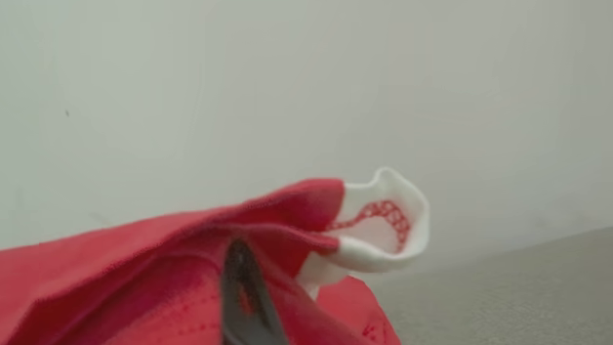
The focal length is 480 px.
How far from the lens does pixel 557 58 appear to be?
3.211ft

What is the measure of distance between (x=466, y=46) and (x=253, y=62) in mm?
382

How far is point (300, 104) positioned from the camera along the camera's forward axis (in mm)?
788

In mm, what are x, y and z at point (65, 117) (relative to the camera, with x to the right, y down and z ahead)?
(-341, -80, 639)

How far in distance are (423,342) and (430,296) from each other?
0.092 metres

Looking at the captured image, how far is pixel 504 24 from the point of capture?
917 millimetres

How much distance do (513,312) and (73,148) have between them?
58.3cm

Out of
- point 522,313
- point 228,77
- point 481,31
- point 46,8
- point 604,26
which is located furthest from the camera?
point 604,26

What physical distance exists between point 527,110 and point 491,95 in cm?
9.1

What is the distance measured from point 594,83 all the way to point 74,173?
3.175 feet

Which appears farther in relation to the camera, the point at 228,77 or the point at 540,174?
the point at 540,174

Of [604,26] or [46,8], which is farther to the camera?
[604,26]

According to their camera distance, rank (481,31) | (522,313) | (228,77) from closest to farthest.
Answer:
(522,313), (228,77), (481,31)

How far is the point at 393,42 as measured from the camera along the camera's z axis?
838 mm

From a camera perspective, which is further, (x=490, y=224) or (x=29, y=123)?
(x=490, y=224)

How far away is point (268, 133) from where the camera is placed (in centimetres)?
77.4

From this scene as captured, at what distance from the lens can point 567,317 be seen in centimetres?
47.2

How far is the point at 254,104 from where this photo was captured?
0.757 meters

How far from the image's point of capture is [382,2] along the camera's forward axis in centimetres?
81.8

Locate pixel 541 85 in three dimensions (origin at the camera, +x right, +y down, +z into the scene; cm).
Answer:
(42.0, -15.6, 97.5)

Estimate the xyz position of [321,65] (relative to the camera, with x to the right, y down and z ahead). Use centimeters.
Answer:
(1.7, -16.7, 79.3)

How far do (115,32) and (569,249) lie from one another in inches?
25.56

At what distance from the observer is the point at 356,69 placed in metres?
0.819
